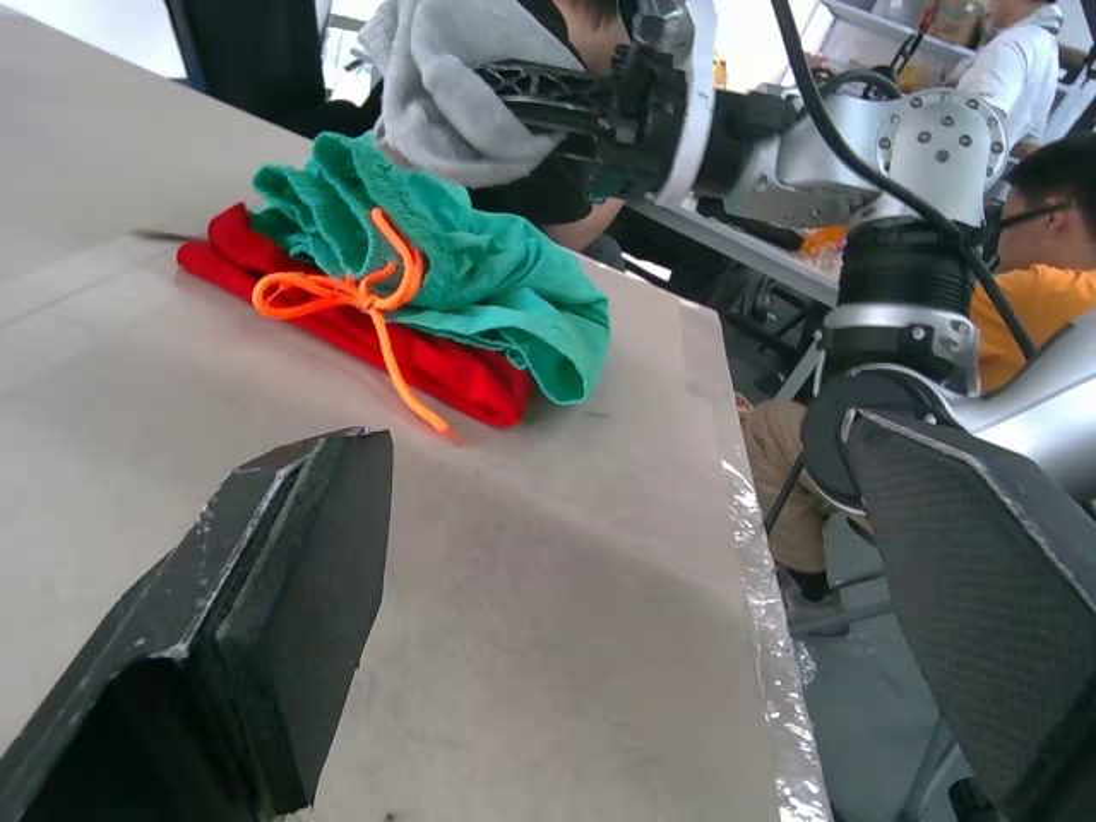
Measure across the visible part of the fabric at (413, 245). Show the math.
Physical size ≈ 21.4 cm
Opposite edges: (269, 166), (607, 352)
Apparent size = √((607 - 269)² + (352 - 166)²) = 386 px
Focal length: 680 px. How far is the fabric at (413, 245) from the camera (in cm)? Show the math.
Distance from the camera = focal length × physical size / apparent size = 680 × 21.4 / 386 = 37.7 cm
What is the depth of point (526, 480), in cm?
32.6
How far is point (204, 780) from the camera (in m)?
0.059
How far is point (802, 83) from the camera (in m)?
0.261
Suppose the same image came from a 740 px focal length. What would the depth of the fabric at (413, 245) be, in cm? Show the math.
Distance from the camera = focal length × physical size / apparent size = 740 × 21.4 / 386 = 41.0 cm
